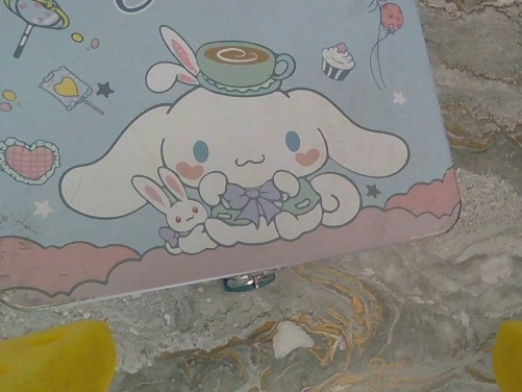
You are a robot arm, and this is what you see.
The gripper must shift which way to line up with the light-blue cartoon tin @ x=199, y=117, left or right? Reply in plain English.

The answer is left.

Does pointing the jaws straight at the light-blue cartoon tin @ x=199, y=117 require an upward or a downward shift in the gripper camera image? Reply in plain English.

Up, toward the light-blue cartoon tin @ x=199, y=117.

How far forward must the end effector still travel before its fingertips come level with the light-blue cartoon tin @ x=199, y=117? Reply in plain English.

8.0 centimetres.

